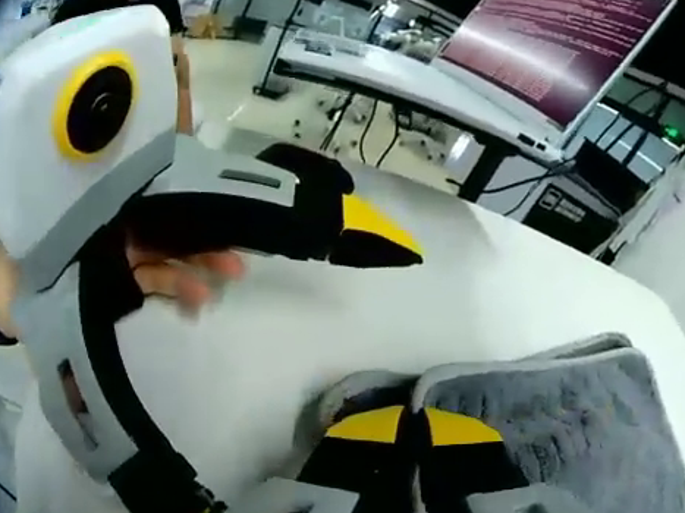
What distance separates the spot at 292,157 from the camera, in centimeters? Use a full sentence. The distance from the camera to the spot at 292,157 is 26.2cm.
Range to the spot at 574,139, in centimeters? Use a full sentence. The camera is separated from the spot at 574,139 by 309.6cm.
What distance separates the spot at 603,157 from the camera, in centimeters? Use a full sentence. The spot at 603,157 appears at a camera distance of 238.8cm.
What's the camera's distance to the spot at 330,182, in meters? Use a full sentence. The spot at 330,182 is at a depth of 0.270m.
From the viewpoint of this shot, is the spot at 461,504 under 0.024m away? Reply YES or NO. NO.
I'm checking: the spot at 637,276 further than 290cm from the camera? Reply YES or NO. NO.
